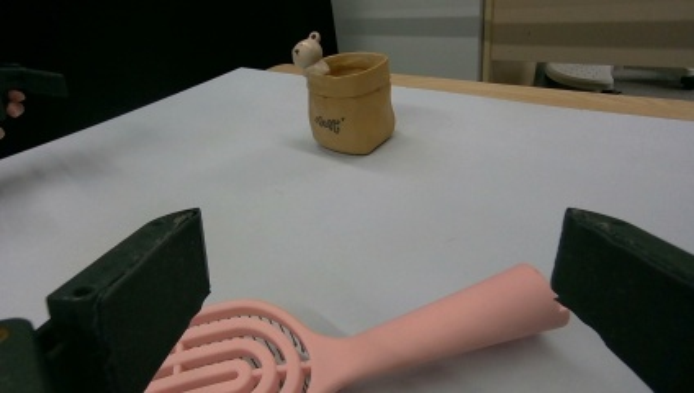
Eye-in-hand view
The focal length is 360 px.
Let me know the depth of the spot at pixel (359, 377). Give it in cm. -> 14.3
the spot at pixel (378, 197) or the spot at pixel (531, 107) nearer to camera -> spot at pixel (378, 197)
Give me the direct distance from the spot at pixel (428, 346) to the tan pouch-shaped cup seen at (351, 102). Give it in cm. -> 21.6
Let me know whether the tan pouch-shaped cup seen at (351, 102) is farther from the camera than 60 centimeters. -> no
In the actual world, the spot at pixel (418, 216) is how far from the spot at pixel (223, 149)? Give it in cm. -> 25.5
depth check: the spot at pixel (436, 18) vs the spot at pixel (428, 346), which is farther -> spot at pixel (436, 18)
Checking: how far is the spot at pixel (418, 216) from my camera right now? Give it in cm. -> 24.8
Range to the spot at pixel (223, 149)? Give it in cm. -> 40.4
